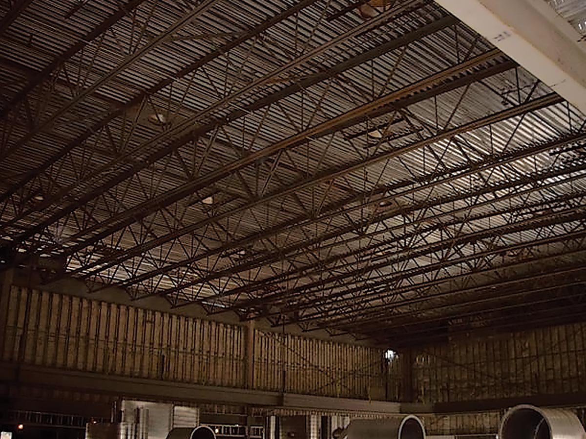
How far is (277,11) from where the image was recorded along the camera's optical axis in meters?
17.1

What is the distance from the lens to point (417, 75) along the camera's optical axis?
1961cm

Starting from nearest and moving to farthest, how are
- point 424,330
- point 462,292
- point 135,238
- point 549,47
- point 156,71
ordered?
1. point 549,47
2. point 156,71
3. point 135,238
4. point 462,292
5. point 424,330

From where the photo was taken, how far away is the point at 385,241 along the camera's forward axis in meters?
32.7

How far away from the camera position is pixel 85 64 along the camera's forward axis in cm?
1931

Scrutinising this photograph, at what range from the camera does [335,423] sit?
18.6 metres

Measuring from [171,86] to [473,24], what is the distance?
14.4 metres

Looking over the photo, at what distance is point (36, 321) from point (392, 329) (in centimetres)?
2511

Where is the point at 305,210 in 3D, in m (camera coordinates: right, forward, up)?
(0.49, 27.78, 0.34)

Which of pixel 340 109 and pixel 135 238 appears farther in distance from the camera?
pixel 135 238

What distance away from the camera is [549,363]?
44.2 meters

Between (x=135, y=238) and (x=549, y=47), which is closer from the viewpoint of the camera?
(x=549, y=47)

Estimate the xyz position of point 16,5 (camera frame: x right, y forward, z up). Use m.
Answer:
(-6.41, 16.42, 4.97)

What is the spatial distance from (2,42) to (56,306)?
67.4ft

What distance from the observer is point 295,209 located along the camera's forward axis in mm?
29734

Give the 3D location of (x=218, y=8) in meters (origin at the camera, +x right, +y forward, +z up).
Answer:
(-1.80, 17.09, 5.10)

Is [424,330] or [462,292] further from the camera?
[424,330]

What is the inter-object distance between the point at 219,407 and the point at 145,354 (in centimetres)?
586

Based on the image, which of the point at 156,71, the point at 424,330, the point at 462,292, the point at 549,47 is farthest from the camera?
the point at 424,330

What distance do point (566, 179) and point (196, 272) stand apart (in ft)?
66.1

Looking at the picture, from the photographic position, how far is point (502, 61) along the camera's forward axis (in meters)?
18.5

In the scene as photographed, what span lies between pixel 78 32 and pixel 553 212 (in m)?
18.8

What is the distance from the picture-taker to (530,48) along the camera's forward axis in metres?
7.35
